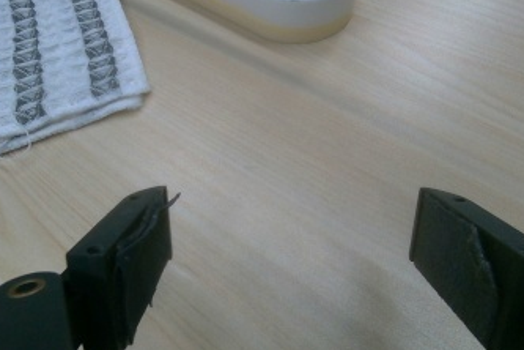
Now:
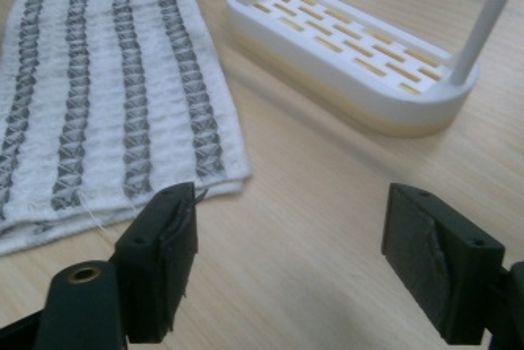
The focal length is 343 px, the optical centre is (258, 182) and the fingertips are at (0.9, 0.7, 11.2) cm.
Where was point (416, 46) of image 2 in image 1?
out of view
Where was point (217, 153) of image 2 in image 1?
[112, 74]
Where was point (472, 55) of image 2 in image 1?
out of view
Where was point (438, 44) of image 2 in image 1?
out of view
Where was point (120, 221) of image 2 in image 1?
[15, 148]
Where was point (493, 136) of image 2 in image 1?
[382, 33]
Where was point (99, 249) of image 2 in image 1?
out of view
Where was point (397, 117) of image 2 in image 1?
[287, 20]
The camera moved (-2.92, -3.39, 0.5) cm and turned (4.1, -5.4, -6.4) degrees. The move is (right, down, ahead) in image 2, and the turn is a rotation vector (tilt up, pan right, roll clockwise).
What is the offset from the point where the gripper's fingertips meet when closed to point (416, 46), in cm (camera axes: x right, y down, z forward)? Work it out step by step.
Same point in image 1: out of view, so can't triangulate
Estimated depth ≈ 19.9 cm
Right of the camera = (x − centre x) × depth ÷ focal length = (416 − 258) × 19.9 ÷ 343 = 9.2 cm
Down from the camera = (y − centre y) × depth ÷ focal length = (46 − 182) × 19.9 ÷ 343 = -7.9 cm
From the fingertips = (right, down, depth) − fingertips = (9.2, -7.9, 19.9) − (0.9, 0.7, 11.2) = (8.3, -8.6, 8.7) cm
Would closing now pinch that exact spot? no
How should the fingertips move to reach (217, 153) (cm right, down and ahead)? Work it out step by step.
Same point in image 1: (112, 74)
Lens distortion: small
With the camera's turn undone = (112, 74) rotated by (-4.1, 5.4, 6.4) degrees = (162, 91)
Disparity in y = 91 − 153 = -62 px
Pixels from centre = 91 − 182 = -91 px
Depth = (focal length × move down − pixels from centre × move ahead) ÷ disparity = (343 × (-3.39) − (-91) × 0.5) ÷ (-62) = (-1162.77 − (-45.5)) ÷ (-62) = -1117.27 ÷ (-62) = 18.0 cm
Right of the camera = (x − centre x) × depth ÷ focal length = (217 − 258) × 18.0 ÷ 343 = -2.2 cm
Down from the camera = (y − centre y) × depth ÷ focal length = (153 − 182) × 18.0 ÷ 343 = -1.5 cm
From the fingertips = (right, down, depth) − fingertips = (-2.2, -1.5, 18.0) − (0.9, 0.7, 11.2) = (-3.1, -2.2, 6.8) cm
Would closing now pinch that exact spot? no
